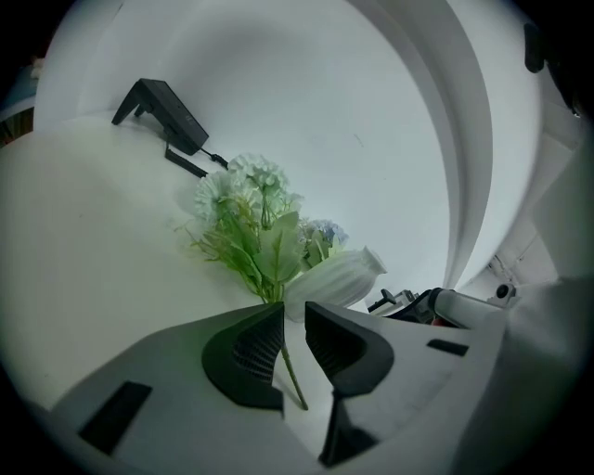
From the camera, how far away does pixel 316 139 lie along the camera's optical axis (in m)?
0.33

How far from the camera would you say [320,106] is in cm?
27.7

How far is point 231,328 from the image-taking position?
6.0 centimetres

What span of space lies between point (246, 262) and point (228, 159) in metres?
0.34

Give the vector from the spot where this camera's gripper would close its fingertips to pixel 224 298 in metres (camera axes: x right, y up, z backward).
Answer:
(-0.082, -0.012, -0.017)

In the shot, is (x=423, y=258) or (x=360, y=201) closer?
(x=360, y=201)

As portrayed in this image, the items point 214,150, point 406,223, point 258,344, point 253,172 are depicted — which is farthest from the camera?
point 406,223

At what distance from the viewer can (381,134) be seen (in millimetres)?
328

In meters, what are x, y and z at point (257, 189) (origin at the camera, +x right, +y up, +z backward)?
(-0.041, 0.047, -0.139)

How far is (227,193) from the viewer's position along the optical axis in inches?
5.43

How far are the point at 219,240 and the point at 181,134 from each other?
24.5cm

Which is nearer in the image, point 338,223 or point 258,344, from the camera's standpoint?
point 258,344

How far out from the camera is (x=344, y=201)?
470 millimetres

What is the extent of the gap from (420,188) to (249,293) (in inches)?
27.89

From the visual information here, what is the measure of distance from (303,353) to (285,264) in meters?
0.12

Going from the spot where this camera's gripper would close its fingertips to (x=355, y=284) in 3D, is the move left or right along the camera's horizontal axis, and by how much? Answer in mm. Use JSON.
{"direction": "right", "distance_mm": 47}

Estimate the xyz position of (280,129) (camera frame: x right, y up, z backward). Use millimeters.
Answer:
(-41, 270, -307)

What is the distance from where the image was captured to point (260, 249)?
0.415ft

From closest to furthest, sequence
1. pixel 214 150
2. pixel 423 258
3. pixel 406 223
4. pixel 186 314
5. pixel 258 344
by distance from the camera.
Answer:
pixel 258 344 < pixel 186 314 < pixel 214 150 < pixel 406 223 < pixel 423 258

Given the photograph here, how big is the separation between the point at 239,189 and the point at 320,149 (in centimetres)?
31.5

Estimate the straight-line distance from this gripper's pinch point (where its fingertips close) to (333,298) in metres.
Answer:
0.04

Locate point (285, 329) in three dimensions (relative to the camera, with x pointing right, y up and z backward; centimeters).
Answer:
(-1.4, -11.2, -14.6)

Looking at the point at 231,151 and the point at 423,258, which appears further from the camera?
the point at 423,258

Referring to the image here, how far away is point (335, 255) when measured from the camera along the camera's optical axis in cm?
14.6

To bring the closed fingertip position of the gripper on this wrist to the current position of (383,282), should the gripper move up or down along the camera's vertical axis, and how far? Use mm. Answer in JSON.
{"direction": "down", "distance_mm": 326}

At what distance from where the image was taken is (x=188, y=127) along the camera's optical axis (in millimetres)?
198

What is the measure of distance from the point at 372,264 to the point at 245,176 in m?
0.15
